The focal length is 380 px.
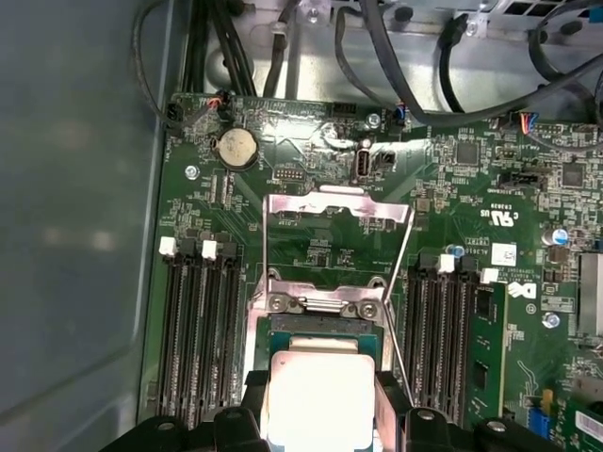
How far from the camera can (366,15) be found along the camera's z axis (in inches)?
5.43

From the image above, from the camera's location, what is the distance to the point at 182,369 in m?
0.19

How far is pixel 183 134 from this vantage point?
20.0cm

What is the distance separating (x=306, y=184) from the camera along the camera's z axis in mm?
199

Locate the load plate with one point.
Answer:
[339,201]

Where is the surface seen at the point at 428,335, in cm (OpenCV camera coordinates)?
(6.6, 5.4, 19.1)

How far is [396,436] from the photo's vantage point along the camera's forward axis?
110 millimetres

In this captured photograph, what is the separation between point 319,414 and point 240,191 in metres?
0.11

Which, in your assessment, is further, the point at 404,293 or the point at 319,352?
the point at 404,293

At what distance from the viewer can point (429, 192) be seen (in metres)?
0.20

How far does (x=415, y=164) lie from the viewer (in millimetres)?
200

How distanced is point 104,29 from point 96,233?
0.08 m

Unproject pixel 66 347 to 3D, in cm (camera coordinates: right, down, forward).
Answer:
(-8.2, 4.1, 13.1)

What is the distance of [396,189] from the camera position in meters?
0.20

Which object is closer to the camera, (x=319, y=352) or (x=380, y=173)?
(x=319, y=352)

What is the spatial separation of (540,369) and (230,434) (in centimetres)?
17.5

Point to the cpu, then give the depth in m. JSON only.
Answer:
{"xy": [316, 396], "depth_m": 0.148}

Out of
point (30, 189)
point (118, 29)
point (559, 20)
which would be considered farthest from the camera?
point (559, 20)

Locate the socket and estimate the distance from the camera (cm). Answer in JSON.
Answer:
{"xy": [320, 325], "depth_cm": 16.1}
